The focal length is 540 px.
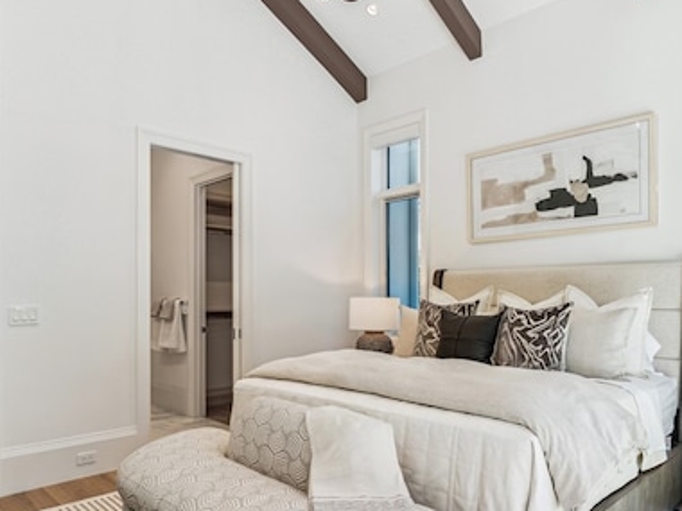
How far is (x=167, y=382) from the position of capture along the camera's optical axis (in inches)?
214

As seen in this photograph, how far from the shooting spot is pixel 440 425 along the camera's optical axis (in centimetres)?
179

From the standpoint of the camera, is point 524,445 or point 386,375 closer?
point 524,445

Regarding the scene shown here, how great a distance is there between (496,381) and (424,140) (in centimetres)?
292

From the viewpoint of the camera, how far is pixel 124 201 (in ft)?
12.3

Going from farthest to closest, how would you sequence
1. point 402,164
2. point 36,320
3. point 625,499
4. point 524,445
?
1. point 402,164
2. point 36,320
3. point 625,499
4. point 524,445

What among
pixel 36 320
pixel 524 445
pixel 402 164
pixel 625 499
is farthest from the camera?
pixel 402 164

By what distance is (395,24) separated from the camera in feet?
14.8

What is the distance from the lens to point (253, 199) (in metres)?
4.46

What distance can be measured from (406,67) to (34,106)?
2.81 metres

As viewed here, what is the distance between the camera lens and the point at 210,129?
4.23 m

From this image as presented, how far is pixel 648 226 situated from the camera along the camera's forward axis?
3191 millimetres

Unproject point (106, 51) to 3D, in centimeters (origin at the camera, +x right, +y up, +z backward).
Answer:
(-149, 130, -376)

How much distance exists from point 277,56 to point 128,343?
8.56ft

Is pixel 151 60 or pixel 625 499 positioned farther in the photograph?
pixel 151 60

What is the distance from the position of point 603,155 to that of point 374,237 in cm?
215

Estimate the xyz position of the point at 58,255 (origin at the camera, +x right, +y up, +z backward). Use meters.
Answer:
(-1.70, -0.02, -3.46)

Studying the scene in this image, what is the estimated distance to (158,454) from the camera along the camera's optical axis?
206 cm

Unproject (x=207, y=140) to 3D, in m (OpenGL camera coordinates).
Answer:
(-0.97, 0.83, -4.20)

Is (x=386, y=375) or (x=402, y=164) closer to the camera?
(x=386, y=375)

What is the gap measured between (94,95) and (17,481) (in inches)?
93.6

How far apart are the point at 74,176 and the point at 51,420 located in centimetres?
150

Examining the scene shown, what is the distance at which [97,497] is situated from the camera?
3.04 metres
